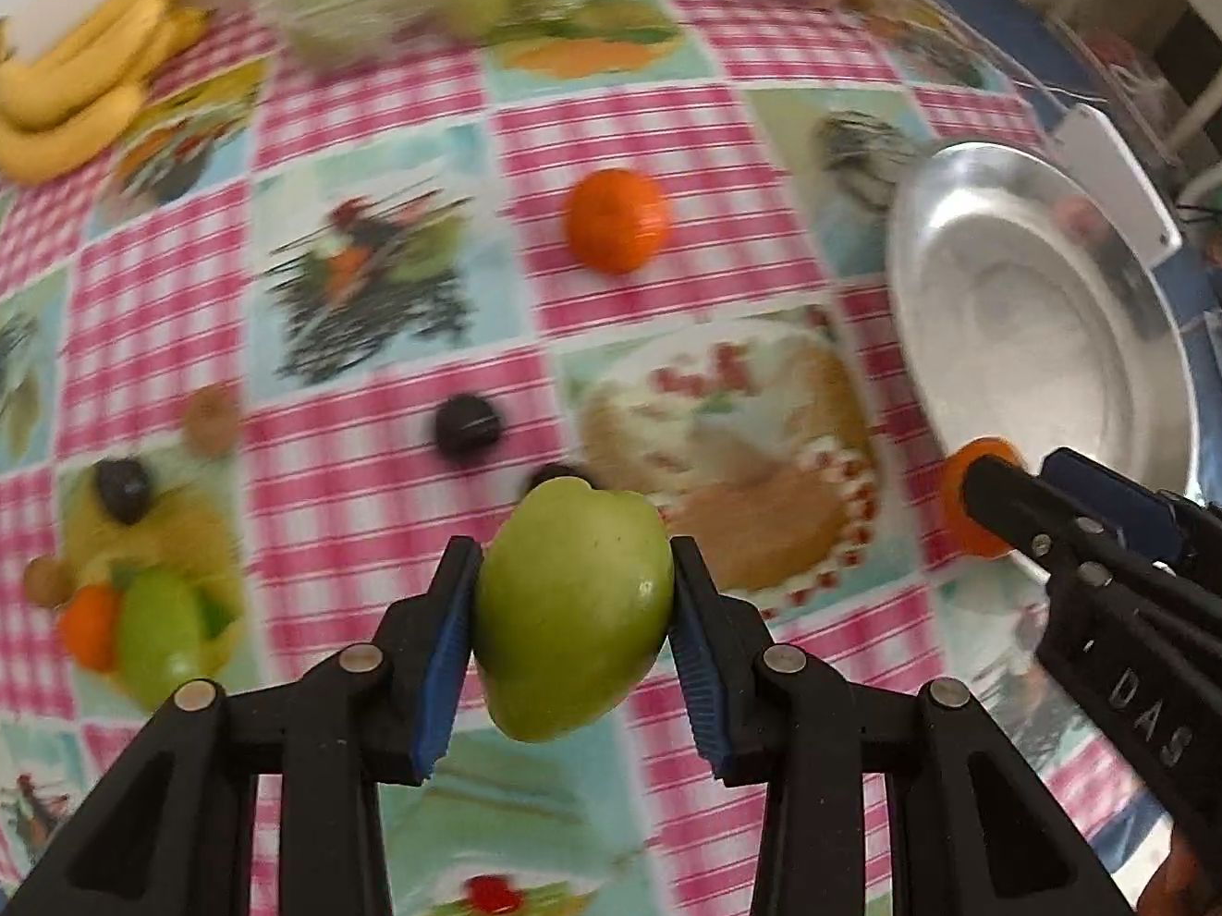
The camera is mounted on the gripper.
If the robot picked up the metal bowl located at (1045, 341), it would carry it to the green apple by moving it to the left in the frame.
the green apple is the destination; in depth from the camera, the metal bowl located at (1045, 341) goes closer
the dark plum is the destination; in depth from the camera, the green apple goes farther
Since the dark plum won't move, the metal bowl located at (1045, 341) must go to the left in the image to meet it.
The way the metal bowl located at (1045, 341) must go, vertically in the frame, to land at the green apple is down.
